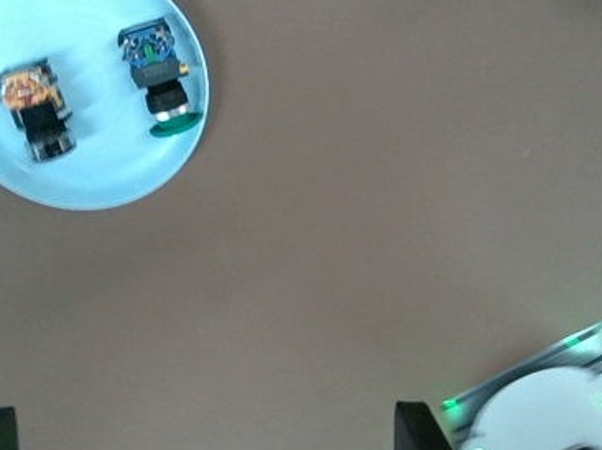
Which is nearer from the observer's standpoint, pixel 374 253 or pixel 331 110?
pixel 331 110

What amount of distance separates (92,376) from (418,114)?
14.37 inches

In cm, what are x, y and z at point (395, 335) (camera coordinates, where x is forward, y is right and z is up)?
(60.9, 8.6, -10.2)

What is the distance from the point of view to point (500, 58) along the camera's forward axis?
1.626ft

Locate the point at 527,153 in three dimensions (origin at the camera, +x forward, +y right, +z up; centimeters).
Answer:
(54.0, 18.7, 6.0)

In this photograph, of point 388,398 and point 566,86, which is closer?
point 566,86

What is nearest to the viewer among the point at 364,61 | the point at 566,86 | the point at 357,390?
the point at 364,61

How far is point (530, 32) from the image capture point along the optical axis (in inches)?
19.27

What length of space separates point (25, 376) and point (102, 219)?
0.175 metres

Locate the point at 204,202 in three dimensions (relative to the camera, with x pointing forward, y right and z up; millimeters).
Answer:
(509, -78, 18)

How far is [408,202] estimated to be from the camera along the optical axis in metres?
0.543

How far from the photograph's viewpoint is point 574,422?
24.54 inches

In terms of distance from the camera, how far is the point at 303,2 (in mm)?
448

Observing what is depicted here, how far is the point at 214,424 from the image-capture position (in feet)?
2.045

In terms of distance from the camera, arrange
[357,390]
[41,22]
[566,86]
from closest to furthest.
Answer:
[41,22], [566,86], [357,390]

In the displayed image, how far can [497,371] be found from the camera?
65.3 cm

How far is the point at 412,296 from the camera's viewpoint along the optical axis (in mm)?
590

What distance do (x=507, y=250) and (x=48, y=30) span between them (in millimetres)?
423

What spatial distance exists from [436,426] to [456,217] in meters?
0.432

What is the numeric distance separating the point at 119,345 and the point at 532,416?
390 millimetres

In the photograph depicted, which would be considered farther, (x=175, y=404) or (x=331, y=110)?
(x=175, y=404)

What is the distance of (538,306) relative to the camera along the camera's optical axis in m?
0.622

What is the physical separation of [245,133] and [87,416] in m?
0.312
